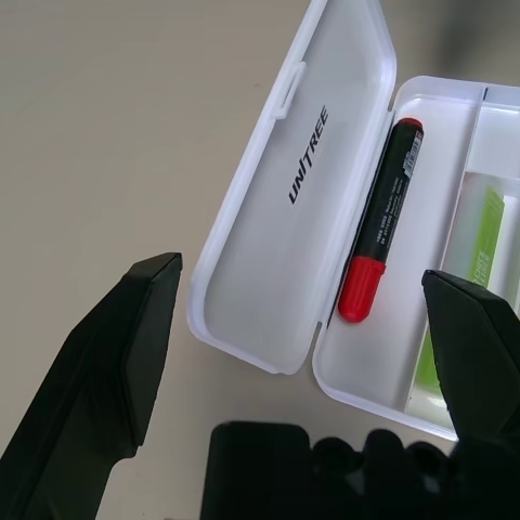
Operator: Determine the physical width of the marker at (380, 222). Don't use digits.
Robot: two centimetres
Operator: Quick one: depth of the marker at (380, 222)? Don't use digits.
Robot: twenty-three centimetres
